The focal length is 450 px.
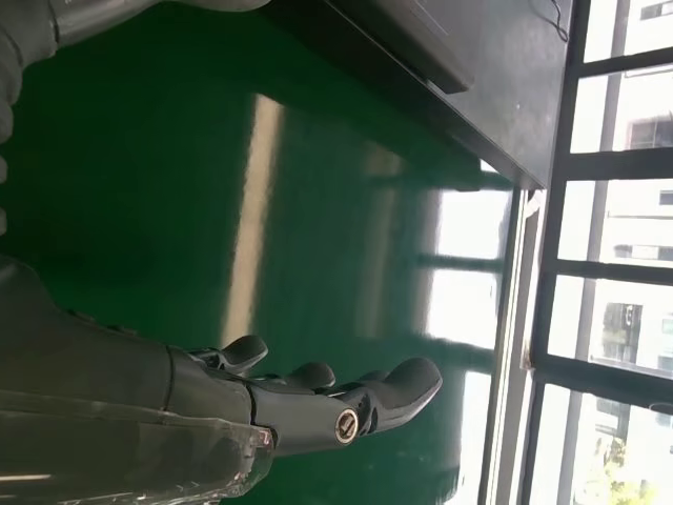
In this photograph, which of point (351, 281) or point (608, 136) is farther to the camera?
point (608, 136)

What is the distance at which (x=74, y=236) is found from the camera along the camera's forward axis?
0.232 m

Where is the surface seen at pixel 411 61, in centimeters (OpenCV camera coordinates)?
(5.9, -15.2, 36.3)

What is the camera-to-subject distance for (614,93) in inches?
101.55

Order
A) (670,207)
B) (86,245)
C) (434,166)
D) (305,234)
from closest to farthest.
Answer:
(86,245) < (305,234) < (434,166) < (670,207)

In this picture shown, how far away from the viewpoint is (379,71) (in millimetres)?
384

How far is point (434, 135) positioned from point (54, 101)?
1.257 ft

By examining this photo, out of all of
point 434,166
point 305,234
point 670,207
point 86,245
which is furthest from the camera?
point 670,207

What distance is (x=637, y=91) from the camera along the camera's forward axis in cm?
251.2

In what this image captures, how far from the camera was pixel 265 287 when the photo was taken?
0.338 metres

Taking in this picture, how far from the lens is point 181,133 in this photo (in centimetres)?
27.4

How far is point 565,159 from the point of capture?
268.2 cm

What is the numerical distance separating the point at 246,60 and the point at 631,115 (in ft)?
9.286

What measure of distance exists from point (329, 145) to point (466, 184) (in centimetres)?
26.5

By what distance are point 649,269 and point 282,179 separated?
8.513 ft

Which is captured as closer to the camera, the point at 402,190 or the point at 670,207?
the point at 402,190

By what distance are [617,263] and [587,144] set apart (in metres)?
0.699

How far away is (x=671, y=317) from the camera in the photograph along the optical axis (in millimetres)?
2277

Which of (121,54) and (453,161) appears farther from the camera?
(453,161)

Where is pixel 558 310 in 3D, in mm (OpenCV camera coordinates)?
(1196, 316, 2482)

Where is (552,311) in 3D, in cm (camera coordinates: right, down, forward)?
(115.6, 32.0, 246.9)

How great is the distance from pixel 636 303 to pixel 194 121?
269.1cm

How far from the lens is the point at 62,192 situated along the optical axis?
226mm
